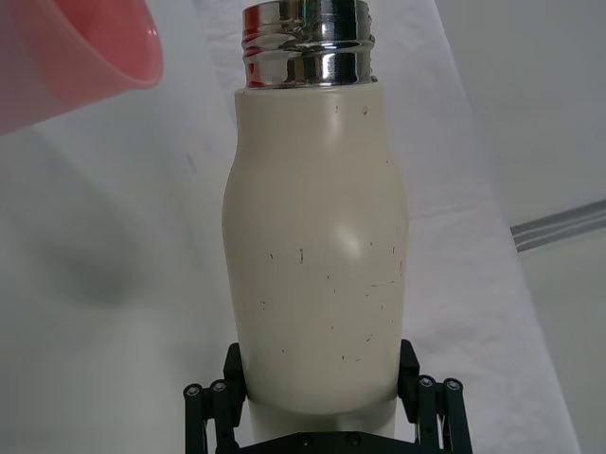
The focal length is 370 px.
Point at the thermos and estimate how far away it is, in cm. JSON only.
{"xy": [316, 255], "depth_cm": 11.1}
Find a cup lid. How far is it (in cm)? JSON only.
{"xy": [67, 57], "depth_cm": 10.9}
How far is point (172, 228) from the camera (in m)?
0.282
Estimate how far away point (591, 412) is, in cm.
75.6
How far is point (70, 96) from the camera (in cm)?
12.8
